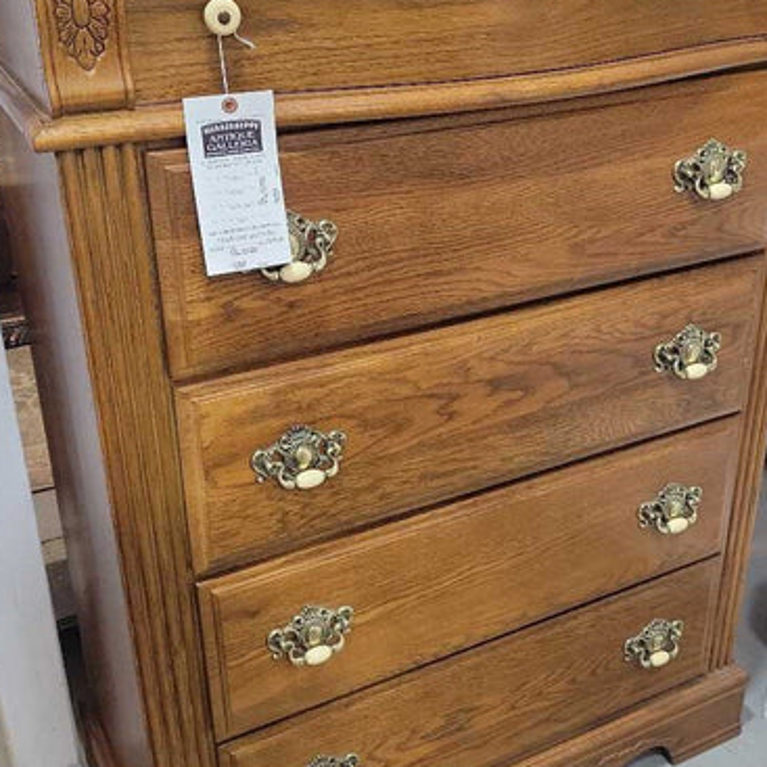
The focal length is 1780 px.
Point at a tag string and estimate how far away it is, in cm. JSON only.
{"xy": [222, 57], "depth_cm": 154.1}
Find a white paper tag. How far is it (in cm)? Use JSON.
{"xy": [237, 182], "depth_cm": 157.4}
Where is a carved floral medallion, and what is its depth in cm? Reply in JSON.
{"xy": [80, 11], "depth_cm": 147.7}
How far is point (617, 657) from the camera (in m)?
2.172
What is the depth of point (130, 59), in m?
1.510
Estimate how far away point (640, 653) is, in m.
2.178
